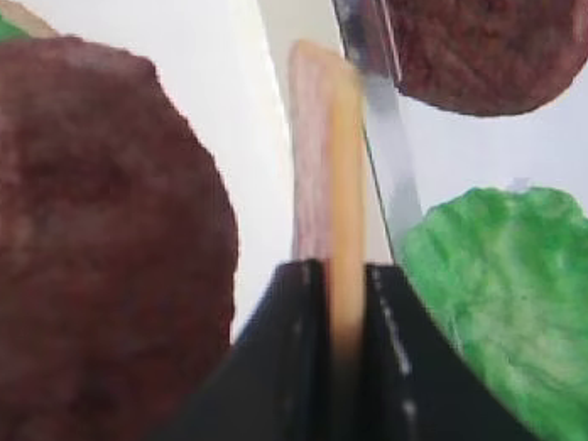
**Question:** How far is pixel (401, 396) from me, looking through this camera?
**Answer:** 3.4 inches

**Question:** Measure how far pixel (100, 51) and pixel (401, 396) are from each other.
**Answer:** 3.9 inches

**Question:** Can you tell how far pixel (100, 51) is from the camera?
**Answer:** 6.1 inches

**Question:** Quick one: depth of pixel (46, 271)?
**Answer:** 5.6 inches

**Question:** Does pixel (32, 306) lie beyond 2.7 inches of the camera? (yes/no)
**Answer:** yes

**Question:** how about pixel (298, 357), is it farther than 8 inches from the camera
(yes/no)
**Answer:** no

